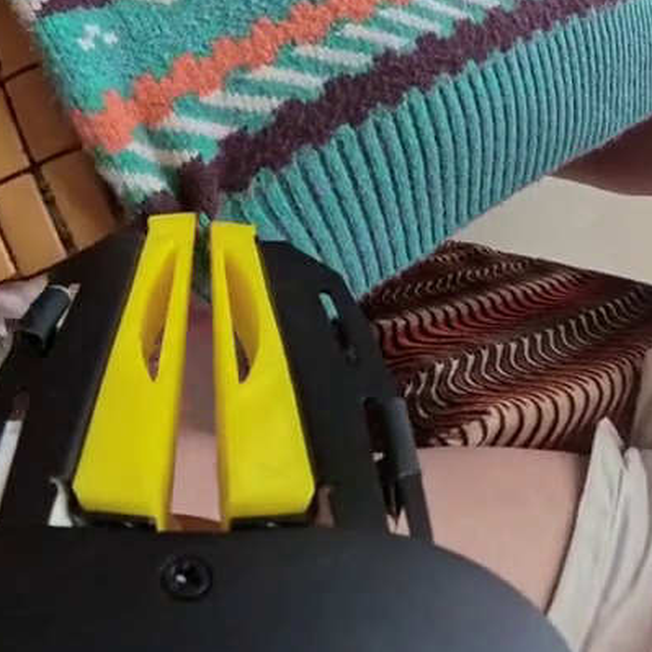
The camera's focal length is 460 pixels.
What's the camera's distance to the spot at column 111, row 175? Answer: Approx. 13.0 centimeters
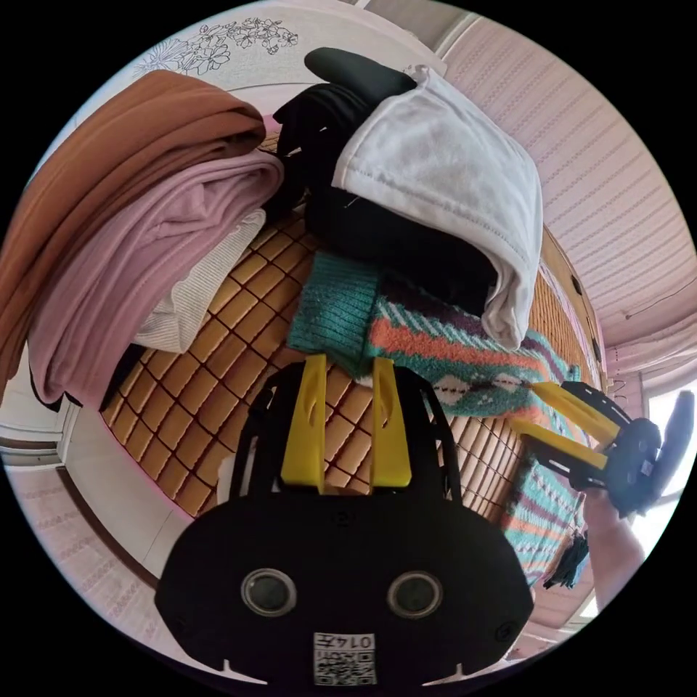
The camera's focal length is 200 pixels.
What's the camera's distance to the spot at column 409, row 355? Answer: Approx. 16.2 centimeters
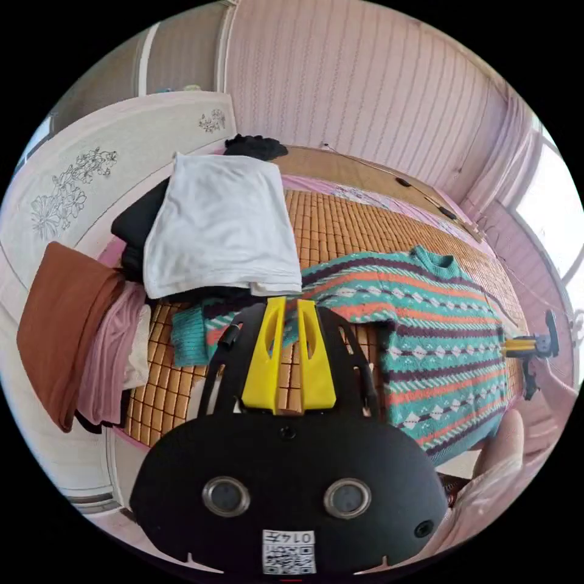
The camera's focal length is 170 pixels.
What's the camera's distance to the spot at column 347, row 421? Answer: Approx. 4.8 centimeters
